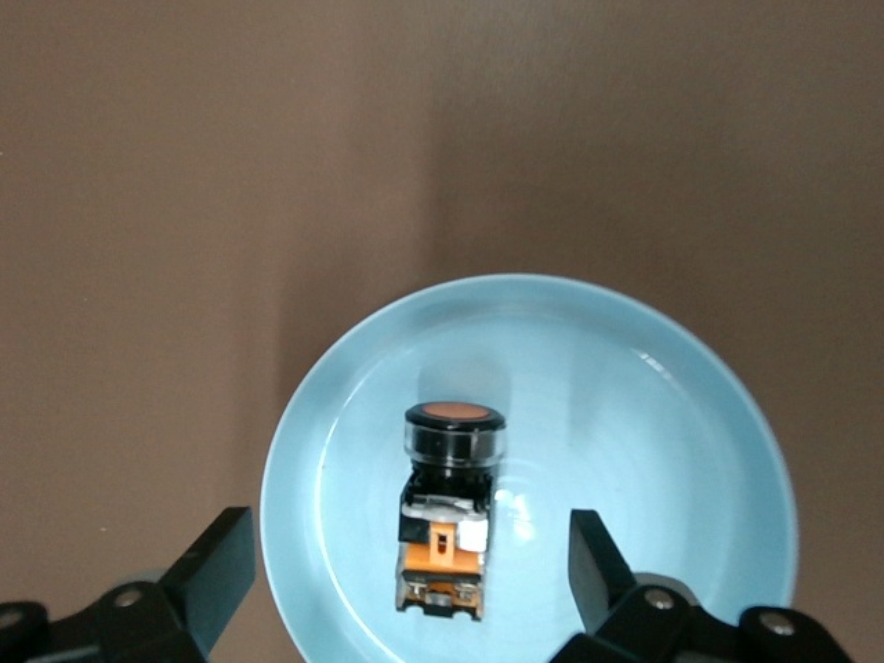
Input: how much to nudge the hand left or right for the light blue plate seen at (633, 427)
Use a full sentence.
Output: Relative to the jaws, the side-to-side position of the light blue plate is 7.7 cm to the right.
Input: With 7.4 cm more along my pointing direction, would I still be short of the light blue plate? Reply YES or NO.
Output: NO.
Input: Gripper frame: the light blue plate's up/down offset from the tool axis? Use a full sentence.
Output: In the gripper frame, the vertical correction needed to align with the light blue plate is 2.7 cm up.
